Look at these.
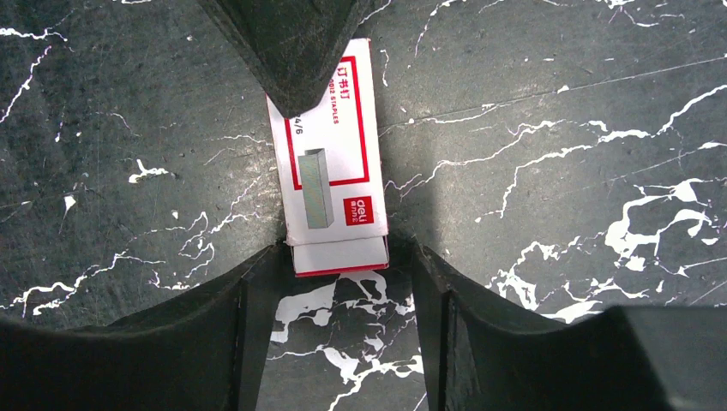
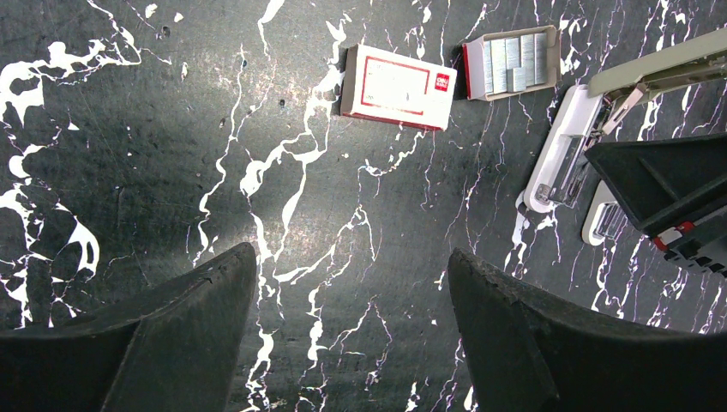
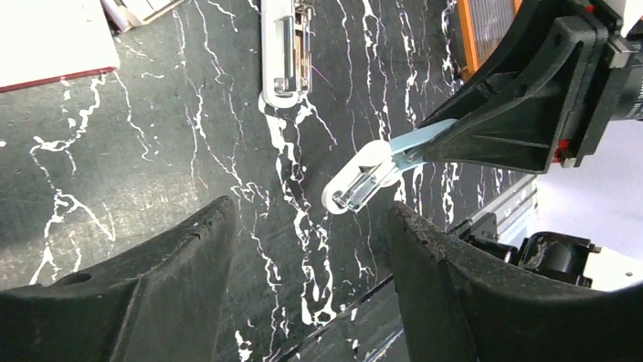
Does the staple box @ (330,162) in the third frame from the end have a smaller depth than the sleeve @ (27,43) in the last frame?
Yes.
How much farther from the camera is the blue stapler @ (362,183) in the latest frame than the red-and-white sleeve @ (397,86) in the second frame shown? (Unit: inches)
2.9 inches.
